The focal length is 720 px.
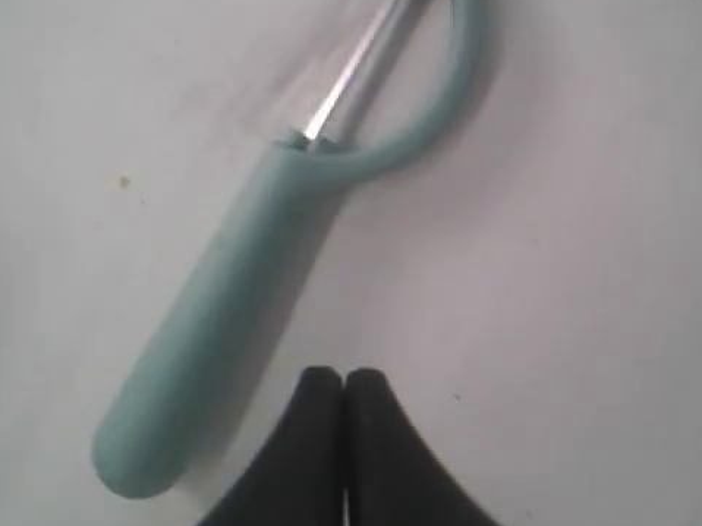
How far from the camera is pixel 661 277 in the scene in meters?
0.175

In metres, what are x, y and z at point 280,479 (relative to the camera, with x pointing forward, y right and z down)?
(0.084, -0.008, 0.025)

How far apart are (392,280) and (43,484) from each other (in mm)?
110

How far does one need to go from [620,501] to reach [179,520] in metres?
0.114

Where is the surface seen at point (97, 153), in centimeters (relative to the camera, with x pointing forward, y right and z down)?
(18.1, -6.4, -2.8)

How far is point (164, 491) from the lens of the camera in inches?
7.51

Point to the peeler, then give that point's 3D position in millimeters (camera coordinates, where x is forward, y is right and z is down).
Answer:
[222, 330], at (180, -32, 17)

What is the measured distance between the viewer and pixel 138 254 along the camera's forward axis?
7.26 inches

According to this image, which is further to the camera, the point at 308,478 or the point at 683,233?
the point at 683,233

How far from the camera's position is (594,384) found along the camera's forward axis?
18.0cm

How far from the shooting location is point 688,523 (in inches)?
7.20

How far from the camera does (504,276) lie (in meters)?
0.178

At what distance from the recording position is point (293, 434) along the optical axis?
9.5cm

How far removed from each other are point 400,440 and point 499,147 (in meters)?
0.099

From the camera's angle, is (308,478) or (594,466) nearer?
(308,478)

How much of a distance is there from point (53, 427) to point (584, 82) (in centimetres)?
16.0

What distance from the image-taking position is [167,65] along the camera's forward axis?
0.578 ft
